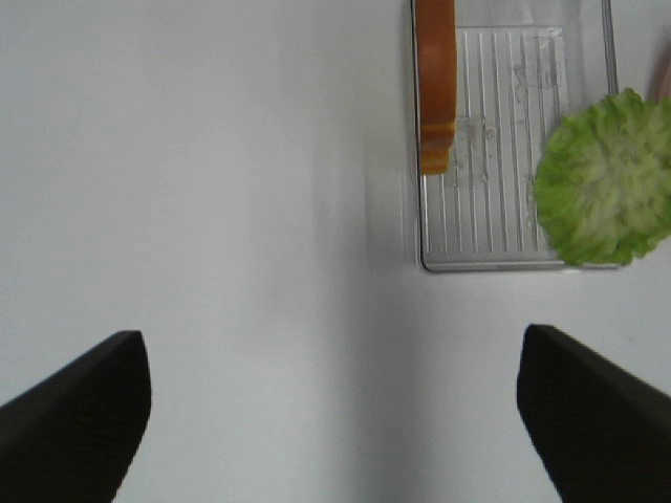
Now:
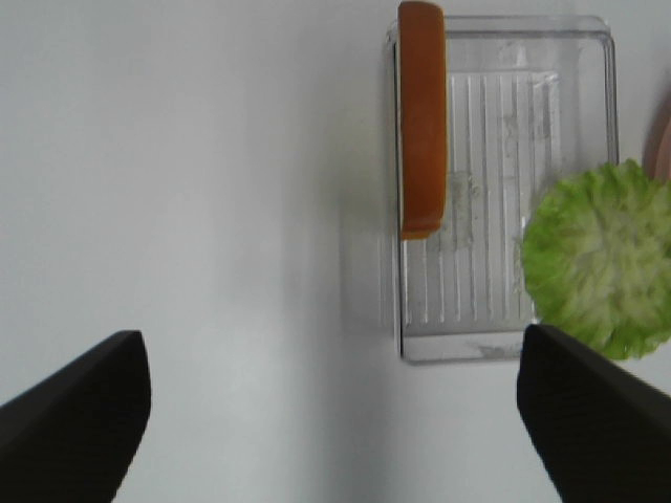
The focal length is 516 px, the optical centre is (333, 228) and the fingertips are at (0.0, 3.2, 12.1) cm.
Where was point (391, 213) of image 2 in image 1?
[411, 153]
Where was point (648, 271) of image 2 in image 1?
[648, 185]
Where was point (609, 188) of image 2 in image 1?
[611, 117]
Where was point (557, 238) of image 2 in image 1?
[565, 172]
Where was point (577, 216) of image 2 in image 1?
[583, 148]
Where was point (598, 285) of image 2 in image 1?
[604, 207]
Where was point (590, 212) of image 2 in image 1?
[595, 143]
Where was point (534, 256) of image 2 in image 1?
[545, 190]
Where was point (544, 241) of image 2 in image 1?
[554, 176]
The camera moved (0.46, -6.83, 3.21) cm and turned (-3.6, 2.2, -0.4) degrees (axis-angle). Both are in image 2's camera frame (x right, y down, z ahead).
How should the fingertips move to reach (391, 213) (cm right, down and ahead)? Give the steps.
Same point in image 1: (411, 153)
Lens distortion: small
Corrected for the turn = (411, 153) rotated by (3.6, -2.2, 0.4) degrees = (392, 120)
Parallax in y = 120 - 213 = -93 px
Pixels from centre = 120 - 228 = -108 px
Depth = (focal length * move down - pixels from centre * move ahead) / parallax = (516 * (-6.83) - (-108) * 3.21) / (-93) = (-3524.28 - (-346.68)) / (-93) = -3177.6 / (-93) = 34.2 cm
Right of the camera = (x - centre x) * depth / focal length = (391 - 333) * 34.2 / 516 = 3.8 cm
Down from the camera = (y - centre y) * depth / focal length = (213 - 228) * 34.2 / 516 = -1.0 cm
From the fingertips = (right, down, depth) - fingertips = (3.8, -1.0, 34.2) - (0.0, 3.2, 12.1) = (3.8, -4.2, 22.1) cm
Is that point where the fingertips would close? no
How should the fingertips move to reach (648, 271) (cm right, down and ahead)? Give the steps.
Same point in image 1: (648, 185)
Lens distortion: small
Corrected for the turn = (648, 185) rotated by (3.6, -2.2, 0.4) degrees = (624, 156)
Parallax in y = 156 - 271 = -115 px
Pixels from centre = 156 - 228 = -72 px
Depth = (focal length * move down - pixels from centre * move ahead) / parallax = (516 * (-6.83) - (-72) * 3.21) / (-115) = (-3524.28 - (-231.12)) / (-115) = -3293.16 / (-115) = 28.6 cm
Right of the camera ~ 17.2 cm
Down from the camera ~ 2.4 cm
From the fingertips = (right, down, depth) - fingertips = (17.2, 2.4, 28.6) - (0.0, 3.2, 12.1) = (17.2, -0.8, 16.5) cm
Is that point where the fingertips would close? no
